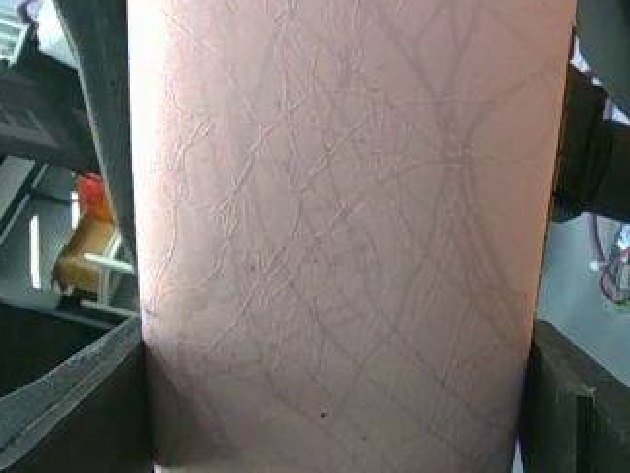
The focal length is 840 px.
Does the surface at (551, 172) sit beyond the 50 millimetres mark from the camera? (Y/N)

Y

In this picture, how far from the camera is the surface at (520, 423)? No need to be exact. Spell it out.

one hundred thirty-five millimetres

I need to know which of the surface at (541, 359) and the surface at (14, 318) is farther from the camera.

the surface at (14, 318)

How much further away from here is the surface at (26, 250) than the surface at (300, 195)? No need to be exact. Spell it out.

five thousand ten millimetres

